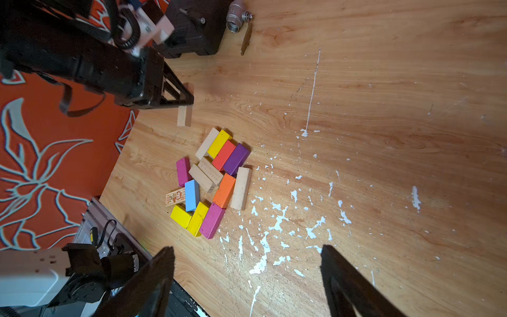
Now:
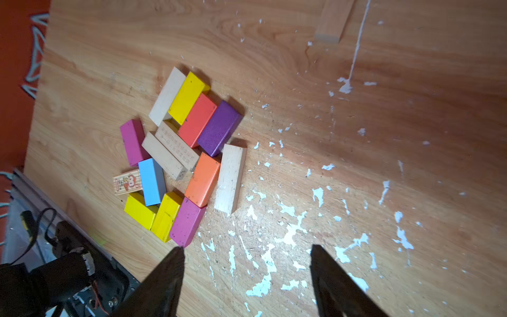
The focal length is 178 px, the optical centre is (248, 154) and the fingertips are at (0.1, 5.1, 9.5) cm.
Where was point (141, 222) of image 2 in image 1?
[180, 223]
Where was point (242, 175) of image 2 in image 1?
[249, 186]
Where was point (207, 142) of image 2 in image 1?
[228, 167]
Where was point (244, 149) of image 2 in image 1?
[250, 170]
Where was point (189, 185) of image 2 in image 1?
[216, 194]
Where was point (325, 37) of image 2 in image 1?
[293, 110]
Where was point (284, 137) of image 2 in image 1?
[273, 162]
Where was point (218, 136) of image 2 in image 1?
[235, 163]
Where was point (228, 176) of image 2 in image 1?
[240, 186]
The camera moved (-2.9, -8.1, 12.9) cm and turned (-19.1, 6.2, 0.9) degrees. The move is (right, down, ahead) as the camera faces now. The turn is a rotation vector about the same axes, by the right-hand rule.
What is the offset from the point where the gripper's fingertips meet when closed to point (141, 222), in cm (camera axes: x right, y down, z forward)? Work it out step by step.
Match in image 1: (180, 223)
Lens distortion: small
Corrected for the turn = (180, 223) rotated by (19.1, -6.2, -0.9) degrees = (163, 163)
Parallax in y = 163 − 222 = -59 px
Pixels from centre = 163 − 154 = 9 px
Depth = (focal length × move down − pixels from centre × move ahead) ÷ parallax = (178 × (-8.1) − 9 × 12.9) ÷ (-59) = (-1441.8 − 116.1) ÷ (-59) = -1557.9 ÷ (-59) = 26.4 cm
Right of the camera ≈ -15.9 cm
Down from the camera ≈ 9.4 cm
Offset = (right, down, depth) − fingertips = (-15.9, 9.4, 26.4) − (0.1, 5.1, 9.5) = (-16.0, 4.3, 16.9) cm
Would the fingertips close on that exact spot? no
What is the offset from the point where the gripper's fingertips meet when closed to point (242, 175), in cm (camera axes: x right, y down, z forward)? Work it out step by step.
Match in image 1: (249, 186)
Lens distortion: small
Corrected for the turn = (249, 186) rotated by (19.1, -6.2, -0.9) degrees = (230, 126)
Parallax in y = 126 − 175 = -49 px
Pixels from centre = 126 − 154 = -28 px
Depth = (focal length × move down − pixels from centre × move ahead) ÷ parallax = (178 × (-8.1) − (-28) × 12.9) ÷ (-49) = (-1441.8 − (-361.2)) ÷ (-49) = -1080.6 ÷ (-49) = 22.1 cm
Right of the camera ≈ -0.7 cm
Down from the camera ≈ 2.4 cm
Offset = (right, down, depth) − fingertips = (-0.7, 2.4, 22.1) − (0.1, 5.1, 9.5) = (-0.8, -2.7, 12.6) cm
Would the fingertips close on that exact spot? no
